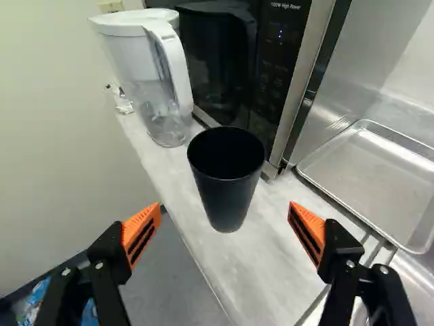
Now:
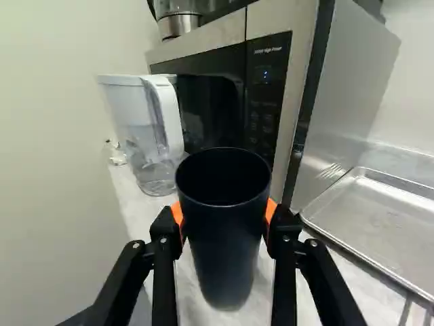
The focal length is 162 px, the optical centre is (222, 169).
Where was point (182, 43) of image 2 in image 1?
out of view
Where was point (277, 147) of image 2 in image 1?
[283, 112]
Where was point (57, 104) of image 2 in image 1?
[48, 47]
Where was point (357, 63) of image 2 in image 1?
[382, 16]
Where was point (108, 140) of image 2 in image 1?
[108, 86]
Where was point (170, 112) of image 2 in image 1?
[178, 69]
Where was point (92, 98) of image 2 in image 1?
[82, 36]
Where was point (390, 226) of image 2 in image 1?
[372, 177]
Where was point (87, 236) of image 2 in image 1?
[108, 177]
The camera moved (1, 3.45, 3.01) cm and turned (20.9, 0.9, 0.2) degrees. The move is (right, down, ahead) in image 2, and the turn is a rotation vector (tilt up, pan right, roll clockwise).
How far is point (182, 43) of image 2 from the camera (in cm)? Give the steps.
Match in image 1: out of view, so can't triangulate
Depth by eye ≈ 30.5 cm
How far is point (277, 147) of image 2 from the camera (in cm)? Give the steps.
Match in image 1: (283, 112)
Lens distortion: small
Without the rotation = (283, 112) rotated by (-20.9, -0.9, -0.2) degrees = (277, 173)
Parallax in y = 173 - 147 = 26 px
Pixels from centre = 173 - 169 = 4 px
Depth = (focal length × move down - pixels from centre × move ahead) / parallax = (162 × 3.45 - 4 × 3.01) / 26 = (558.9 - 12.04) / 26 = 546.86 / 26 = 21.0 cm
